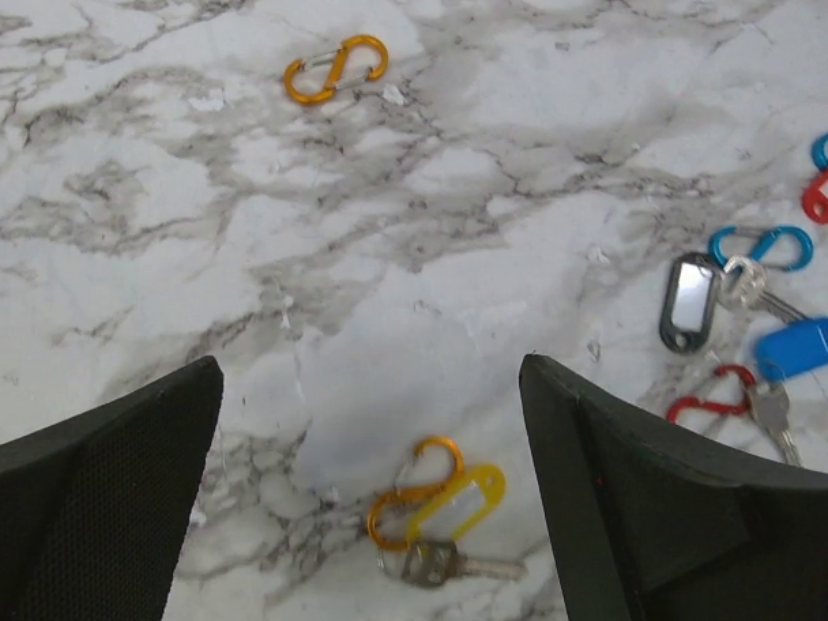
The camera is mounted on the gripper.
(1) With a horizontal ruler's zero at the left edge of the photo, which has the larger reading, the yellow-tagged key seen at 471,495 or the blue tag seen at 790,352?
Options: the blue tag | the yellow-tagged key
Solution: the blue tag
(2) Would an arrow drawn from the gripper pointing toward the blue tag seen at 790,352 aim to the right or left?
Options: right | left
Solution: right
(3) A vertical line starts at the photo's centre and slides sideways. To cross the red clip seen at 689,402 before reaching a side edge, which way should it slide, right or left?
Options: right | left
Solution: right
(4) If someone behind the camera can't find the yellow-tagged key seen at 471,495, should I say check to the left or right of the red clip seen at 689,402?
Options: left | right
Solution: left
